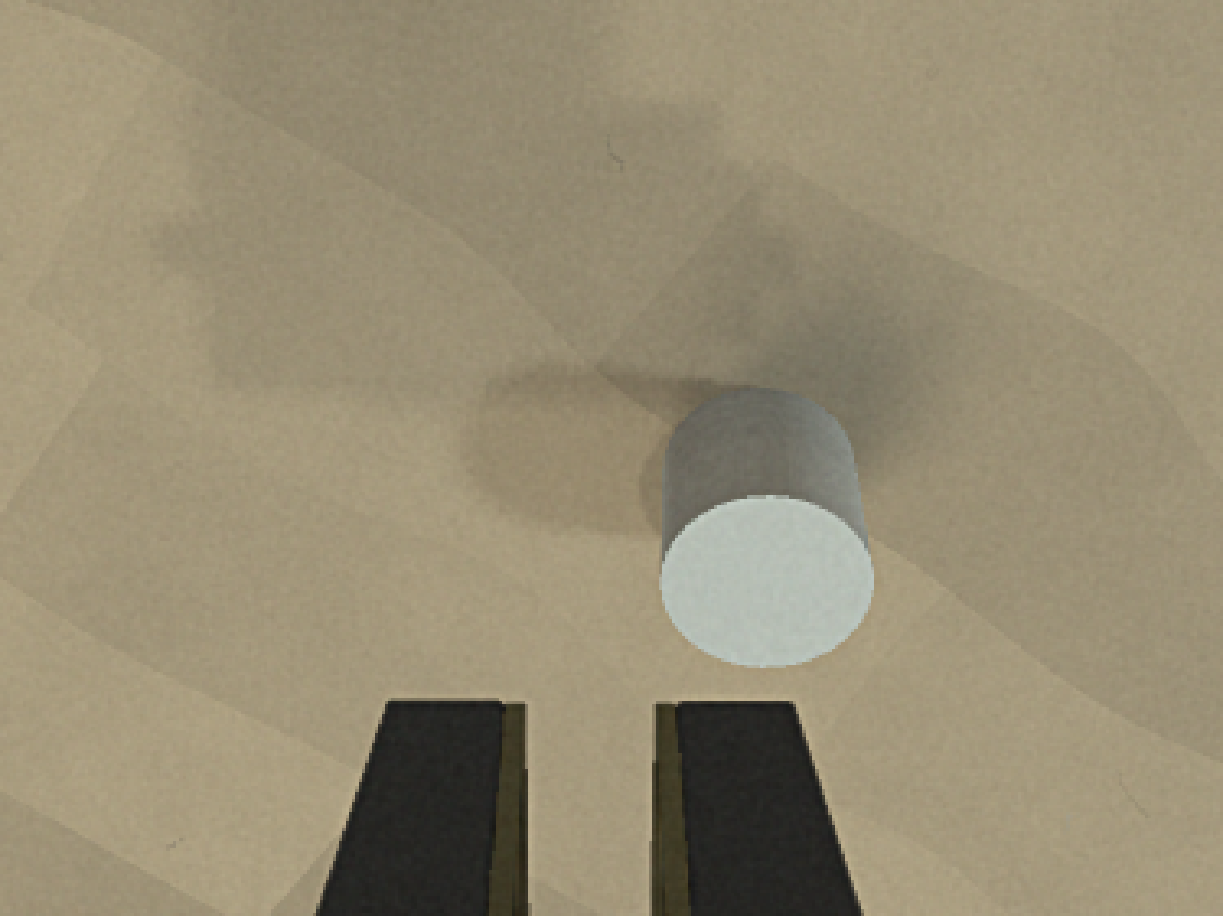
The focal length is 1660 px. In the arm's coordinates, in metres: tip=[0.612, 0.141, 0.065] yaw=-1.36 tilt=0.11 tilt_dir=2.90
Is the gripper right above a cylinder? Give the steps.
Cylinder: at (764, 529)
Going straight down, the gripper lands at: (635, 152)
Gap right in the picture ≈ 0.021 m
Gap up in the picture ≈ -0.046 m
Picture right, in the arm's axes = (cos(yaw), sin(yaw)) = (cos(-1.36), sin(-1.36)) = (0.209, -0.978)
Picture up, in the arm's axes = (-sin(yaw), cos(yaw)) = (0.978, 0.209)
Move = gap right × picture right + gap up × picture up = 0.021 × (0.209, -0.978) + (-0.046) × (0.978, 0.209) = (-0.041, -0.030) m
Target = tip + move = (0.612, 0.141) + (-0.041, -0.030) = (0.571, 0.111) m
Length of the move = √((-0.041)² + (-0.030)²) = 0.051 m
Lined up (within 0.02 m)? 0.051 ≥ 0.02, so no
